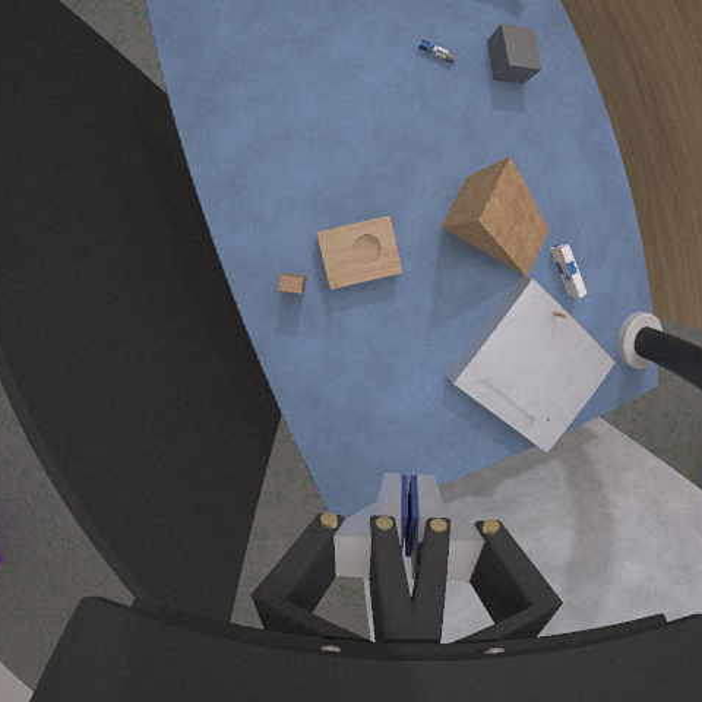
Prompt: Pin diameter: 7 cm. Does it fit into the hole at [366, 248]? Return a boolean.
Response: False

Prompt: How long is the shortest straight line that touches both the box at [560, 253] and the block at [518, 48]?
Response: 24 cm.

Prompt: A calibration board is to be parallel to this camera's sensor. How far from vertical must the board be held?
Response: 76°.

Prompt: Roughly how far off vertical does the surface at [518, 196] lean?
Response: 45°.

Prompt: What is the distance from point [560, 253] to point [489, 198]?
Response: 19 cm.

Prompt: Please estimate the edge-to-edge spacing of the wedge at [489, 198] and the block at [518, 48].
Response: 15 cm.

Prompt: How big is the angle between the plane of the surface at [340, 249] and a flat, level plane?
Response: 0°.

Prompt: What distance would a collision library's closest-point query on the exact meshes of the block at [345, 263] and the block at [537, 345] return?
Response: 14 cm.

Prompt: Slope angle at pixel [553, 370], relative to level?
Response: 0°.

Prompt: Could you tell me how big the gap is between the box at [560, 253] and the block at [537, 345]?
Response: 3 cm.

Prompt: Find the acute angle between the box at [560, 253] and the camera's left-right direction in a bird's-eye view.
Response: 60°.

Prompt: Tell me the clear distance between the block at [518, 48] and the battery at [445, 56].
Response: 5 cm.

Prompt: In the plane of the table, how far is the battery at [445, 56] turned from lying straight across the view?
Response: 21°.

